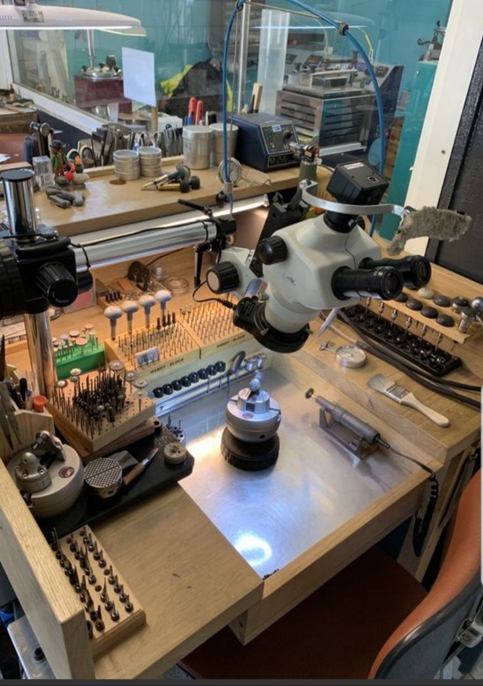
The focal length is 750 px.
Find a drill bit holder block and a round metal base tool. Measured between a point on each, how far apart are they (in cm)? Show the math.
Drill bit holder block: at (97, 589), depth: about 96.1 cm
Round metal base tool: at (252, 428), depth: about 122.9 cm
Difference in the image plane: about 26.7 cm
Depth difference = 122.9 - 96.1 = 26.8 cm
Distance = sqrt(difference in the image plane^2 + depth difference^2) = sqrt(26.7^2 + 26.8^2) = 37.8 cm
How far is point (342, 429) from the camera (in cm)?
131.9
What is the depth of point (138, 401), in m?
1.166
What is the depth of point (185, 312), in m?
1.426
